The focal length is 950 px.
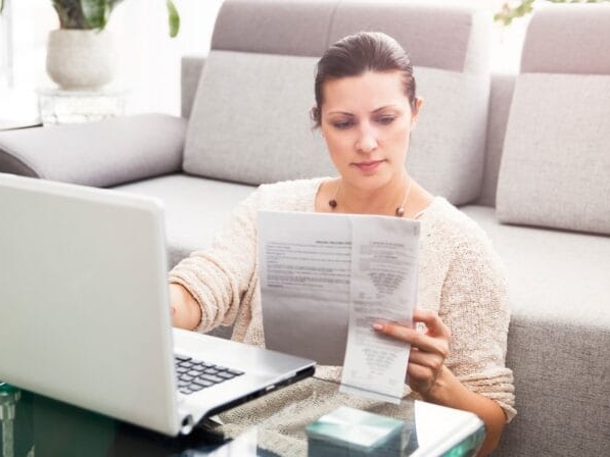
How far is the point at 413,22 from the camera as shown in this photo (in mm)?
2492

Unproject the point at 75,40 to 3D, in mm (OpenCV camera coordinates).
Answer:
(-718, -589, 2984)

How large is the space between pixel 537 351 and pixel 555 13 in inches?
40.1

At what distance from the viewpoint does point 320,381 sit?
1230 mm

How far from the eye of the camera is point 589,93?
2.22 m

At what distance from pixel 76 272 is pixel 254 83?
74.4 inches

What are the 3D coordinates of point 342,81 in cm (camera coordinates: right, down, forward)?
(6, -22, 144)

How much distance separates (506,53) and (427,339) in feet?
6.78

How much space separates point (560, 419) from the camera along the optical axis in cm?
164

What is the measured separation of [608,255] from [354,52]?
35.1 inches

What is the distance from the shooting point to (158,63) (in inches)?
145

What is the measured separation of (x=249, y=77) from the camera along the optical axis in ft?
9.03

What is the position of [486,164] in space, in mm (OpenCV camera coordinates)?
(483, -170, 2531)

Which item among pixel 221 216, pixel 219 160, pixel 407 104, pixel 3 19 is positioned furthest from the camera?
pixel 3 19

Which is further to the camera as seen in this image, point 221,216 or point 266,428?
point 221,216

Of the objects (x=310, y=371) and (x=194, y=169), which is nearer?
(x=310, y=371)

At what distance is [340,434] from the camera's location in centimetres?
109

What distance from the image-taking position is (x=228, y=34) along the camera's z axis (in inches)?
113

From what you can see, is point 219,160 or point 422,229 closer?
point 422,229

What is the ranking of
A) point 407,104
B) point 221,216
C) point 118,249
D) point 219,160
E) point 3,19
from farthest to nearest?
point 3,19, point 219,160, point 221,216, point 407,104, point 118,249

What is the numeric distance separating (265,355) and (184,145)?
5.89ft

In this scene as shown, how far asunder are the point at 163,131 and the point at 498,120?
100cm

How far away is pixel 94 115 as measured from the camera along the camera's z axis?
3015 millimetres
